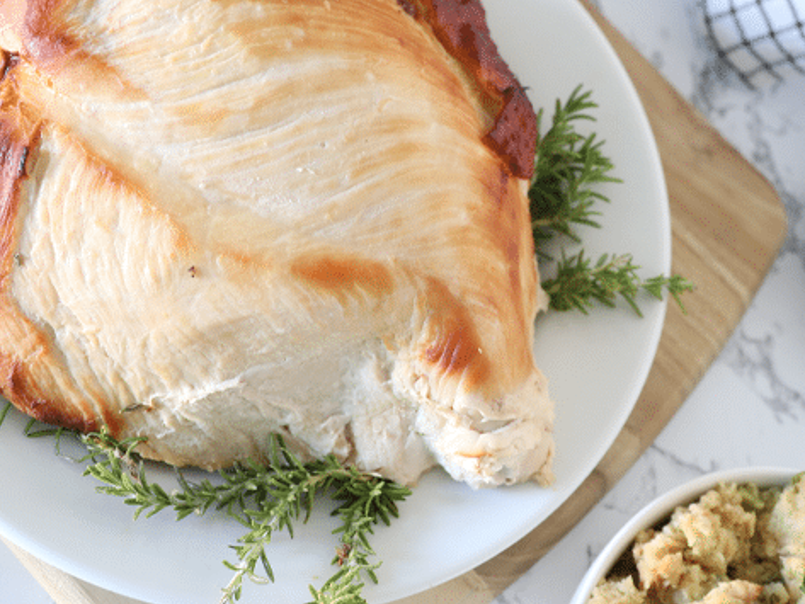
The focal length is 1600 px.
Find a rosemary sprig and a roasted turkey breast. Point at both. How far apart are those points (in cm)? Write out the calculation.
Rosemary sprig: pixel (266, 514), depth ≈ 54.7 cm
Roasted turkey breast: pixel (242, 194), depth ≈ 51.6 cm
Offset in the image plane ≈ 10.9 cm
Depth offset = 54.7 − 51.6 = 3.1 cm
Total distance = √(offset in the image plane² + depth offset²) = √(10.9² + 3.1²) = 11.3 cm
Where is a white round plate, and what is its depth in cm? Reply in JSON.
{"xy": [199, 548], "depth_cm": 55.8}
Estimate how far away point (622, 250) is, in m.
0.61
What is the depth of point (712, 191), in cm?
66.9
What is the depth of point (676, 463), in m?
0.67
